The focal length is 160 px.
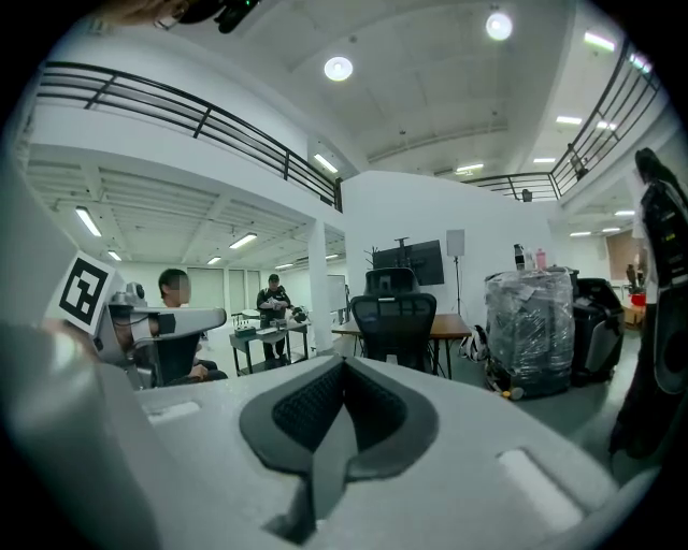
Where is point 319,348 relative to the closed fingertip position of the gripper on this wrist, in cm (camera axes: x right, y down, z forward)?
(-44.9, 123.1, 251.3)

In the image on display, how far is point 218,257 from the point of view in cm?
410.6

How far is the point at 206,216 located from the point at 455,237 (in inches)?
156.30

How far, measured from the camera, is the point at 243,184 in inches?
64.45

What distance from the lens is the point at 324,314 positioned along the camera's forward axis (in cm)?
263.0

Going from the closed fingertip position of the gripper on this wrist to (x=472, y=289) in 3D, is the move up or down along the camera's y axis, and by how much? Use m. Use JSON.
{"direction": "down", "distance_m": 0.184}

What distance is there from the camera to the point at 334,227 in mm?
3130

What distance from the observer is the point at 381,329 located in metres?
0.929

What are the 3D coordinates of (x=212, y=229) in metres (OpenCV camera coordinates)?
(-2.769, -0.925, 2.725)

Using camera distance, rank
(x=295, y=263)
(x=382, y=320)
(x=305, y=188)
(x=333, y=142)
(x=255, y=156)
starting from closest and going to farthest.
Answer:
(x=382, y=320)
(x=255, y=156)
(x=305, y=188)
(x=333, y=142)
(x=295, y=263)

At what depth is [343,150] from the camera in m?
4.021

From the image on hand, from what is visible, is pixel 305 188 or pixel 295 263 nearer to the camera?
pixel 305 188

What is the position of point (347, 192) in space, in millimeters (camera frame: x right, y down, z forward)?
(31, -1839, 3435)

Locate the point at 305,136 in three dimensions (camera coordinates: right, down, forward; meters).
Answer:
(-0.942, -3.191, 3.045)

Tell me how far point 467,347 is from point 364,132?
6334 millimetres

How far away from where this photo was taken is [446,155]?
15.958ft

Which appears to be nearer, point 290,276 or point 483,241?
point 483,241

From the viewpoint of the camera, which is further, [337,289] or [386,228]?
[337,289]

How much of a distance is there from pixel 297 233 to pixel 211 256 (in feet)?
10.813

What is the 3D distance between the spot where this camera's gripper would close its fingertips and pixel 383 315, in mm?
844

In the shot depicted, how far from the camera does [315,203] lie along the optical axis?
8.836 ft

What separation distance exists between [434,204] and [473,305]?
1.795 meters

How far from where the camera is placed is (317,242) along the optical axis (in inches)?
106.21

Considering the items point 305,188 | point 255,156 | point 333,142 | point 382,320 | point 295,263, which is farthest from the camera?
point 295,263

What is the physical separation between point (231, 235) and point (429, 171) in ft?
25.301

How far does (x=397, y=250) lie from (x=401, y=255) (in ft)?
0.358

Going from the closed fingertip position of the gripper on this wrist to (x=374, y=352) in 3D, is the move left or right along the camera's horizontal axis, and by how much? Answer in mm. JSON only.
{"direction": "right", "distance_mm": 193}
